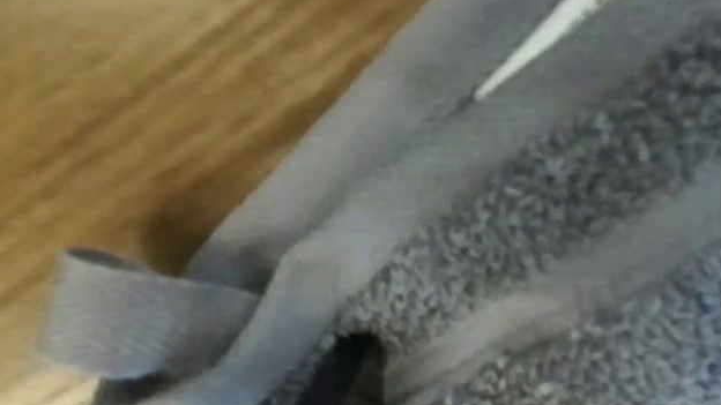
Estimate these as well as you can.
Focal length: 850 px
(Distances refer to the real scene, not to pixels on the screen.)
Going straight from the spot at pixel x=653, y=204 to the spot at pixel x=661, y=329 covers 2.3 centimetres.
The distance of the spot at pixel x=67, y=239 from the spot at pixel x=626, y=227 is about 9.5 centimetres.
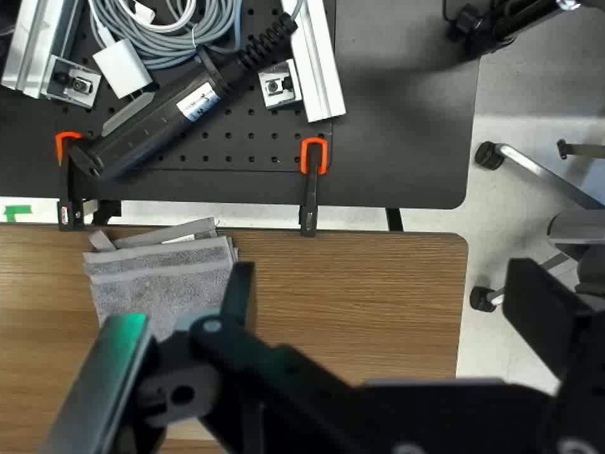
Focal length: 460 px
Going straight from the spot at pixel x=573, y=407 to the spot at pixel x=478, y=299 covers 141.0 centimetres.
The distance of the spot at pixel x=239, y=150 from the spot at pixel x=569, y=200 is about 118.2 centimetres.
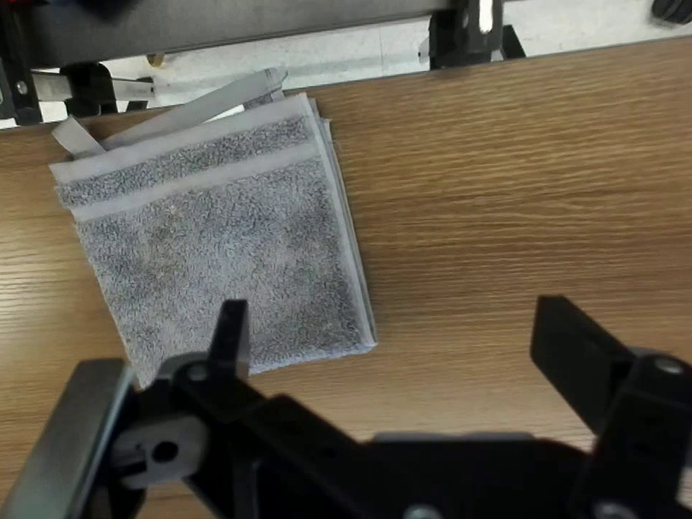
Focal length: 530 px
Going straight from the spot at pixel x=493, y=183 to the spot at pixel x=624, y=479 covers 26.5 centimetres.
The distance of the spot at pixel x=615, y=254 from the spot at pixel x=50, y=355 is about 39.7 centimetres.
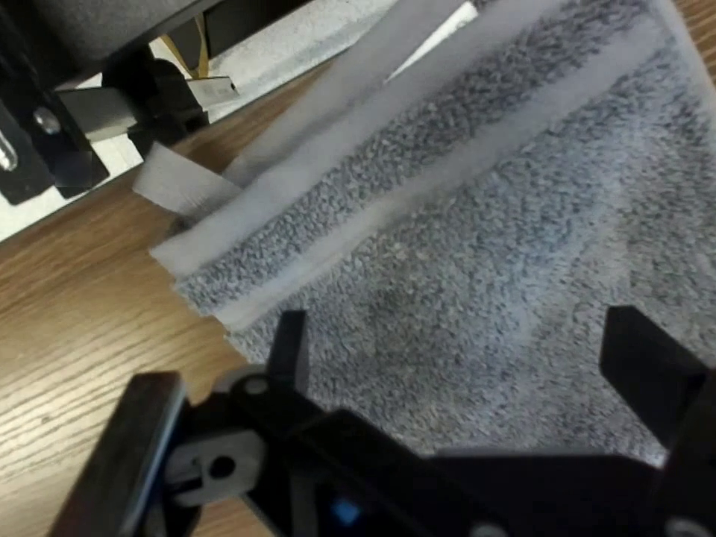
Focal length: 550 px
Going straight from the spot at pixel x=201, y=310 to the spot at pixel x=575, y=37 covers 14.8 centimetres.
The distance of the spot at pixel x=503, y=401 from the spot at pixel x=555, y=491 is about 12.1 centimetres.
